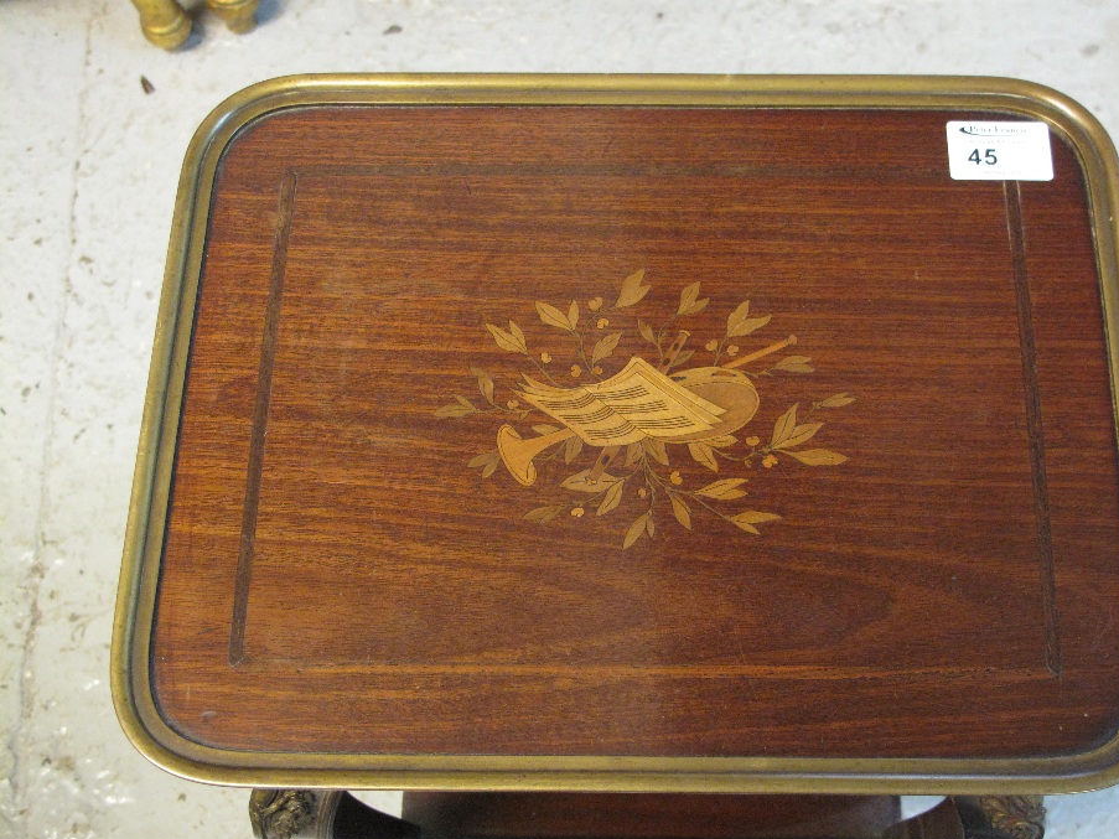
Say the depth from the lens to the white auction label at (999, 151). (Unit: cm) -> 72.0cm.
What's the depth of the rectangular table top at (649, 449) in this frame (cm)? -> 68.0cm.
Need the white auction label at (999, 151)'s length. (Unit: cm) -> 4.5cm.
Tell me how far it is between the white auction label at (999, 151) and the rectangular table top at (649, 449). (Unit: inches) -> 8.1in.
